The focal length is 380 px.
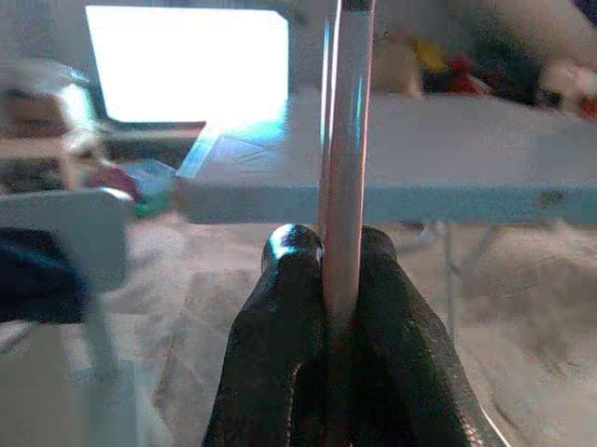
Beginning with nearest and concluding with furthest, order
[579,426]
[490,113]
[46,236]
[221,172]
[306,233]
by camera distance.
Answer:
[306,233]
[221,172]
[46,236]
[490,113]
[579,426]

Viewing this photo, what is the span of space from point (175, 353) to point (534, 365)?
107.4cm

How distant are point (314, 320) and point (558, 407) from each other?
1.250 metres

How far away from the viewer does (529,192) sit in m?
0.394

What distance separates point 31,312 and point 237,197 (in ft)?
0.865

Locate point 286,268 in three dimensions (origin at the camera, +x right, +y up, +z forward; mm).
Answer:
(-3, -9, 71)

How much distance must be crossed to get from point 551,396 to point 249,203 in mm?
1101

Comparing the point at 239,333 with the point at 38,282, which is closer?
the point at 239,333

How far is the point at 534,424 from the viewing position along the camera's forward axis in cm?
95.1

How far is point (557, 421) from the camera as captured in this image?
0.960 metres

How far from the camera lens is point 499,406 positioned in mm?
992

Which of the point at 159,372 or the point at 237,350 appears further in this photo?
the point at 159,372

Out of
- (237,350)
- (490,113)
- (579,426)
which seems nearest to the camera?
(237,350)

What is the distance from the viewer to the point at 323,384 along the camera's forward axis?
6.1 centimetres

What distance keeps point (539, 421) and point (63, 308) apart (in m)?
1.103

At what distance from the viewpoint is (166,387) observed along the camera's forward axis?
3.346 feet

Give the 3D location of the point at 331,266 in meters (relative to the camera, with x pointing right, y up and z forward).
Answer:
(0.006, -0.008, 0.068)

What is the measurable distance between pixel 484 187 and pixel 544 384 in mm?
970

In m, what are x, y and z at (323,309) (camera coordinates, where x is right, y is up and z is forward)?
(0.004, -0.015, 0.067)

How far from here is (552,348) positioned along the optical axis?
1177mm

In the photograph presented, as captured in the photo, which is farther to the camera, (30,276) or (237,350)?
(30,276)

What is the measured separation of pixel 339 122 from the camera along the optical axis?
0.070 metres

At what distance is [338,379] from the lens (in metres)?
0.067
